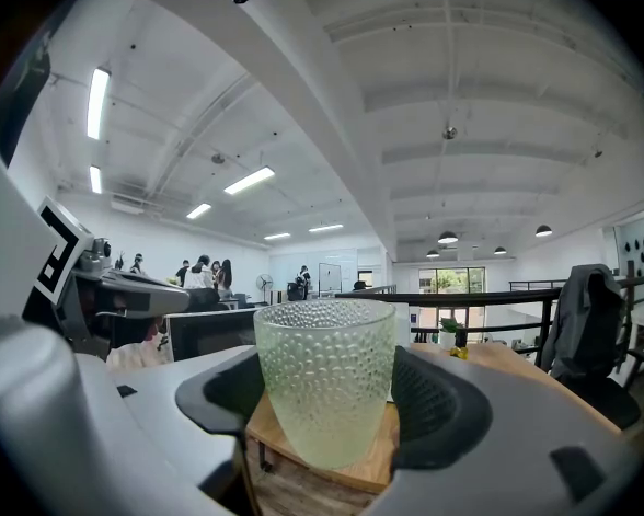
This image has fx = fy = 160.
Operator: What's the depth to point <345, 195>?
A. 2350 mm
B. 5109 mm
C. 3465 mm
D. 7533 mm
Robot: B. 5109 mm
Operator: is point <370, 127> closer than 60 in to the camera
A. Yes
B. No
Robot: B. No
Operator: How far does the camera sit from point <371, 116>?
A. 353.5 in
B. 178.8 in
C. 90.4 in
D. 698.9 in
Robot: C. 90.4 in
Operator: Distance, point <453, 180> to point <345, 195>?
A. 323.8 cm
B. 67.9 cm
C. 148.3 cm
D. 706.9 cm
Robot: A. 323.8 cm
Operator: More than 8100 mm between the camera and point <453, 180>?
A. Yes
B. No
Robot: B. No
